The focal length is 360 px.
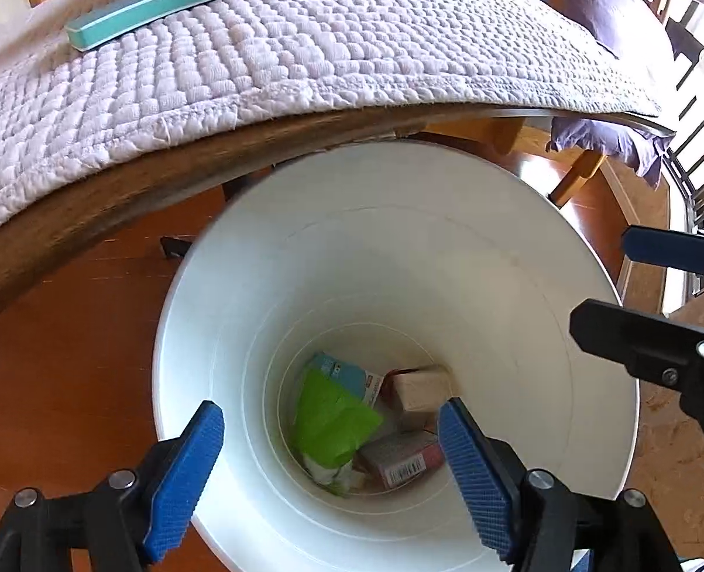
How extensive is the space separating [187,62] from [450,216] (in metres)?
0.198

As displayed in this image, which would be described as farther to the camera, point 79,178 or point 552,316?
point 552,316

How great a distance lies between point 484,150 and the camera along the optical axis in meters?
1.270

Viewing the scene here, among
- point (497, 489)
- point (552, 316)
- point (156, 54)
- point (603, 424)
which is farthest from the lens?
point (552, 316)

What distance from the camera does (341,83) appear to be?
107 mm

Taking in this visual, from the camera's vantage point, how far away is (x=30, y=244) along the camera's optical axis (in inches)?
2.86

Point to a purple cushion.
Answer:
[618, 26]

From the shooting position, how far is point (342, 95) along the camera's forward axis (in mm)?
105

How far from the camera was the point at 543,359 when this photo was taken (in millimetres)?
248

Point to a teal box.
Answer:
[150,11]

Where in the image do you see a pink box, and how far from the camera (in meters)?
(402, 458), 0.311 meters

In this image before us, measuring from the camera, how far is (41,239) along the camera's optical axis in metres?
0.074

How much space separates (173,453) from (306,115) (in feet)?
0.345

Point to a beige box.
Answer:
(421, 389)

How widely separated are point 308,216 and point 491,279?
0.149 meters

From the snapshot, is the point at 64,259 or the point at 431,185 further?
the point at 431,185

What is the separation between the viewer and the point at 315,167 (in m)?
0.195

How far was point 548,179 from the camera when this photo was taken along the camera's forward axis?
1.322 metres

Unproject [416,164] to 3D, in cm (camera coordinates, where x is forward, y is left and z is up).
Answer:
(21.9, -4.1, 7.8)

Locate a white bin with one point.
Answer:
[390,202]

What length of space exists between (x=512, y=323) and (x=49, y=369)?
3.315 feet

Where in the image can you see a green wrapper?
[331, 417]

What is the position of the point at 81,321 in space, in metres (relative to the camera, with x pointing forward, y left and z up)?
(0.748, 0.706, -0.076)
